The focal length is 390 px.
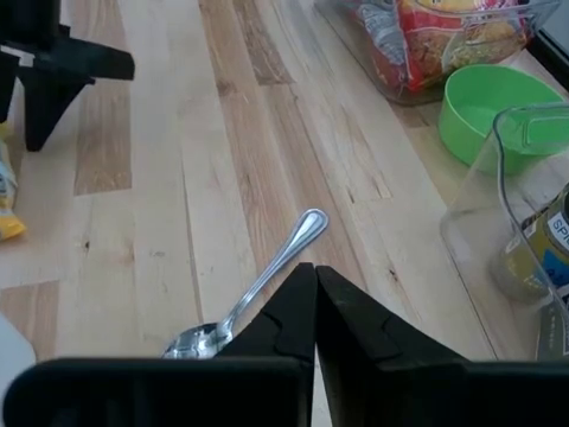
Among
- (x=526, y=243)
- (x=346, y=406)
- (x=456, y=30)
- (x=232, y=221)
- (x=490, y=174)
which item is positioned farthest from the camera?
(x=456, y=30)

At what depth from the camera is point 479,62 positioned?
386 mm

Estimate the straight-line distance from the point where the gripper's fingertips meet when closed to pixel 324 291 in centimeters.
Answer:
2.3

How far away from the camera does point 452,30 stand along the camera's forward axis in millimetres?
363

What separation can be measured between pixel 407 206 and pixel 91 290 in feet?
0.848

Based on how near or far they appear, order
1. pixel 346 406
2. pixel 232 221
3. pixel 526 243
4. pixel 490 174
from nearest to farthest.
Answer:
pixel 346 406, pixel 526 243, pixel 490 174, pixel 232 221

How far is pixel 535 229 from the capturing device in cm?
25.9

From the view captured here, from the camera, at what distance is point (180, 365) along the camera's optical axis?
1.37 inches

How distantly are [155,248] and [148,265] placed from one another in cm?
1.4

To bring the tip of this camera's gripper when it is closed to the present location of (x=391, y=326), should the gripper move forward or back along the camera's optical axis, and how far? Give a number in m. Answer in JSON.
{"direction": "back", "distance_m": 0.040}

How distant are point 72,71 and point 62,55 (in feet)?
0.041

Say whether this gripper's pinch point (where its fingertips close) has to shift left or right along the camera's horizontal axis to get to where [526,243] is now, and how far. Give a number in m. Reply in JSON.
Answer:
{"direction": "right", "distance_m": 0.138}

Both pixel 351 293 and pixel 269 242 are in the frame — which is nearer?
pixel 351 293

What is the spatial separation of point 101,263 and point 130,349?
0.227ft

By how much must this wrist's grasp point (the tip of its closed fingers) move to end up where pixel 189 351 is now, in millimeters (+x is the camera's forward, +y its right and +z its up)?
(122, -67, -64)

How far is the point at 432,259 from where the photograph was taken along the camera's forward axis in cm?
30.9

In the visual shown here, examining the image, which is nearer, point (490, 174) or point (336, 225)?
point (490, 174)

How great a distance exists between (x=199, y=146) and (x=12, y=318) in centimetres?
19.6

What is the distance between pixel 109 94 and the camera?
1.257 ft

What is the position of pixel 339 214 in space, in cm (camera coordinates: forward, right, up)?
(32.5, 4.6, -0.1)

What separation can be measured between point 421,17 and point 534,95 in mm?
139

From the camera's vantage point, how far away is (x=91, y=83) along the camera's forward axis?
282mm

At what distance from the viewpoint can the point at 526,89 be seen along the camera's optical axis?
38.7 cm

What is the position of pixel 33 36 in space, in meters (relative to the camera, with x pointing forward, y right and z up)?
(0.283, -0.186, 0.132)

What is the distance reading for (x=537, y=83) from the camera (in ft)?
1.242

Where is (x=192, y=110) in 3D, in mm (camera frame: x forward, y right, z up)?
(380, -91, 101)

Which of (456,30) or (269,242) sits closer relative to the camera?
(269,242)
